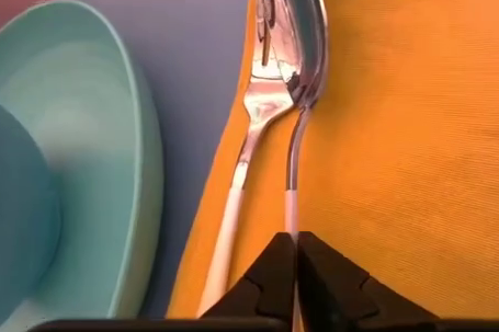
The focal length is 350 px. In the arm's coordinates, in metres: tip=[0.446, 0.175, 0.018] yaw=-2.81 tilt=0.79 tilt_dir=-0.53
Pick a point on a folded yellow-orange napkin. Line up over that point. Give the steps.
Folded yellow-orange napkin: at (454, 150)
Going straight down, the gripper lands at: (306, 243)
Error right in the picture ≈ 0.046 m
Error up in the picture ≈ 0.024 m
Picture right, in the arm's axes = (cos(yaw), sin(yaw)) = (cos(-2.81), sin(-2.81)) = (-0.946, -0.326)
Picture up, in the arm's axes = (-sin(yaw), cos(yaw)) = (0.326, -0.946)
Move = error right * picture right + error up * picture up = 0.046 * (-0.946, -0.326) + 0.024 * (0.326, -0.946) = (-0.036, -0.038) m
Target = tip + move = (0.446, 0.175) + (-0.036, -0.038) = (0.410, 0.137) m
Length of the move = sqrt((-0.036)^2 + (-0.038)^2) = 0.052 m
Lined up to begin with (within 0.02 m)? 0.052 >= 0.02, so no
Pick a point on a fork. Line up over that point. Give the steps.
Fork: at (253, 117)
Going straight down, the gripper lands at: (306, 243)
Error right in the picture ≈ -0.017 m
Error up in the picture ≈ 0.046 m
Picture right, in the arm's axes = (cos(yaw), sin(yaw)) = (cos(-2.81), sin(-2.81)) = (-0.946, -0.326)
Picture up, in the arm's axes = (-sin(yaw), cos(yaw)) = (0.326, -0.946)
Move = error right * picture right + error up * picture up = -0.017 * (-0.946, -0.326) + 0.046 * (0.326, -0.946) = (0.031, -0.038) m
Target = tip + move = (0.446, 0.175) + (0.031, -0.038) = (0.477, 0.137) m
Length of the move = sqrt(0.031^2 + (-0.038)^2) = 0.049 m
Lined up to begin with (within 0.02 m)? 0.049 >= 0.02, so no
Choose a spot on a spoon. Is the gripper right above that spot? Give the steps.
Spoon: at (303, 52)
Going straight down, the gripper lands at: (306, 243)
Error right in the picture ≈ 0.007 m
Error up in the picture ≈ 0.062 m
Picture right, in the arm's axes = (cos(yaw), sin(yaw)) = (cos(-2.81), sin(-2.81)) = (-0.946, -0.326)
Picture up, in the arm's axes = (-sin(yaw), cos(yaw)) = (0.326, -0.946)
Move = error right * picture right + error up * picture up = 0.007 * (-0.946, -0.326) + 0.062 * (0.326, -0.946) = (0.014, -0.061) m
Target = tip + move = (0.446, 0.175) + (0.014, -0.061) = (0.460, 0.114) m
Length of the move = sqrt(0.014^2 + (-0.061)^2) = 0.063 m
Lined up (within 0.02 m)? 0.063 >= 0.02, so no
